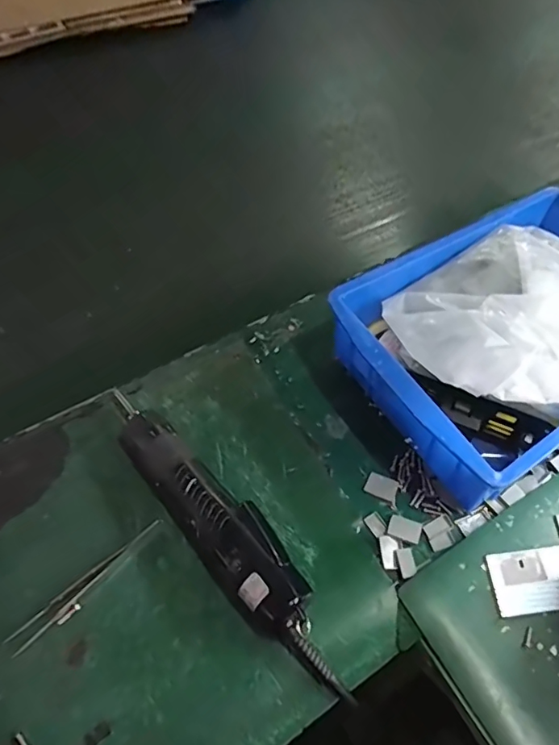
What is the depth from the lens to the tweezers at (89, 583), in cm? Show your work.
Edge pixels: (12, 643), (161, 522)
Real span parallel to the image plane ≈ 13.5 cm
Span in pixels = √((161 - 12)² + (643 - 522)²) = 192 px
Focal length ≈ 510 px
Depth = focal length · real span / span in pixels = 510 · 13.5 / 192 = 35.9 cm
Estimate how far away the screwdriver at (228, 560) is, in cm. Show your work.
Edge pixels: (145, 413), (350, 706)
Real span parallel to the image plane ≈ 25.9 cm
Span in pixels = √((350 - 145)² + (706 - 413)²) = 358 px
Depth = focal length · real span / span in pixels = 510 · 25.9 / 358 = 36.9 cm
